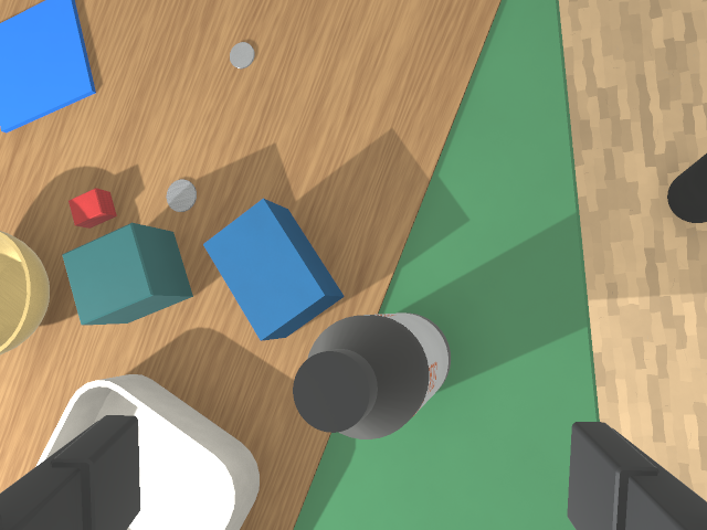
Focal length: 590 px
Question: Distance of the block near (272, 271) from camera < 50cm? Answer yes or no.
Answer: yes

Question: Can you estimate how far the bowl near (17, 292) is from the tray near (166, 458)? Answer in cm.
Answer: about 17.6cm

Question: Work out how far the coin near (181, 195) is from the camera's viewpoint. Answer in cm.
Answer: about 42.0cm

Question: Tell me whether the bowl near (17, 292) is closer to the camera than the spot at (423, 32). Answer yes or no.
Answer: no

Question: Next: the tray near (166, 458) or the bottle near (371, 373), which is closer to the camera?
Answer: the bottle

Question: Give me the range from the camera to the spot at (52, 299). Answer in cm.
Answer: about 44.6cm

